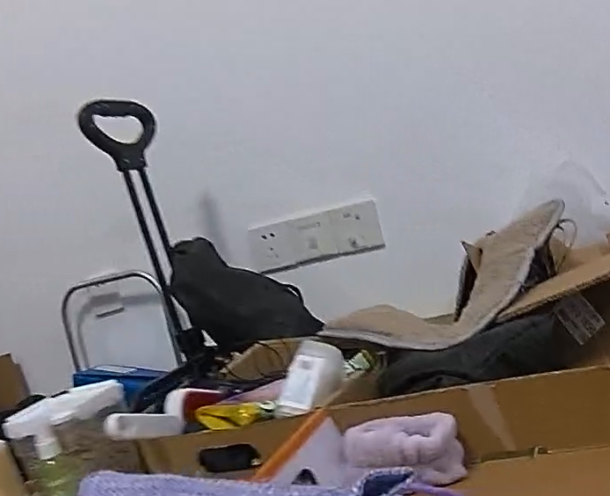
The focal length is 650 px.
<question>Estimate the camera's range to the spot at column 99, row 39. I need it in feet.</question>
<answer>Approx. 4.3 ft</answer>
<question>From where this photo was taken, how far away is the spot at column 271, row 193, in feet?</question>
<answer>Approx. 4.0 ft</answer>
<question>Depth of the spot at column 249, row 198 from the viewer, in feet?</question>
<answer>Approx. 4.0 ft</answer>
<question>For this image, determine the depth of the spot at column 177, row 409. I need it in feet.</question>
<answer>Approx. 2.2 ft</answer>
